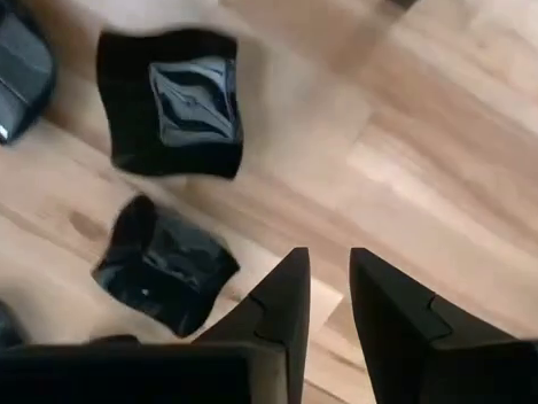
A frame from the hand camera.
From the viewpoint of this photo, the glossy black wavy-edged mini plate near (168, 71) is 0.228 metres away.
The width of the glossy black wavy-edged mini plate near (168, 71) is 0.084 metres.
